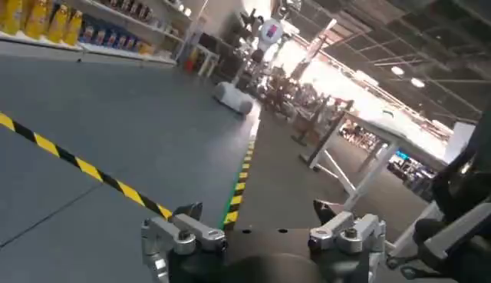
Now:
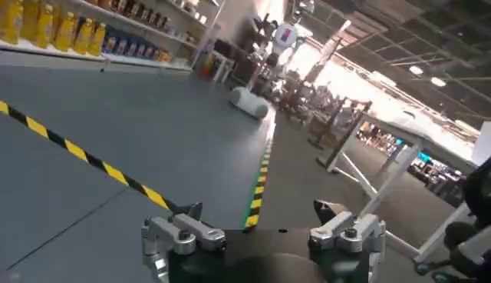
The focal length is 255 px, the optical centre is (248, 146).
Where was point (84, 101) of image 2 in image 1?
[58, 92]
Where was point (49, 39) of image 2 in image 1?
[19, 25]
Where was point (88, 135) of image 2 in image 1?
[61, 129]
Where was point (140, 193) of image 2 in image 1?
[114, 189]
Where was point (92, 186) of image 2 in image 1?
[63, 182]
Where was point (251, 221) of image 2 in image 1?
[230, 217]
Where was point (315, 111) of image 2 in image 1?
[300, 108]
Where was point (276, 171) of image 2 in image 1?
[258, 167]
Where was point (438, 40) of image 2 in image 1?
[418, 42]
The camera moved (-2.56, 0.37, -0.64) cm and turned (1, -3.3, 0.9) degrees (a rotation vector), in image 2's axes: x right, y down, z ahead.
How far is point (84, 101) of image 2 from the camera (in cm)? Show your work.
In image 1: (58, 92)
Lens distortion: small
Without the rotation = (58, 92) rotated by (-1, 3.3, -0.9) degrees = (80, 101)
Shift in x = 80 − 84 = -4 px, too small to triangulate
Depth ≈ 145.4 cm
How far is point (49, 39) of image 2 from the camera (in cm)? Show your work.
In image 1: (19, 25)
Lens distortion: small
Without the rotation = (19, 25) rotated by (-1, 3.3, -0.9) degrees = (44, 39)
Shift in x = 44 − 49 = -5 px, too small to triangulate
Depth ≈ 152.3 cm
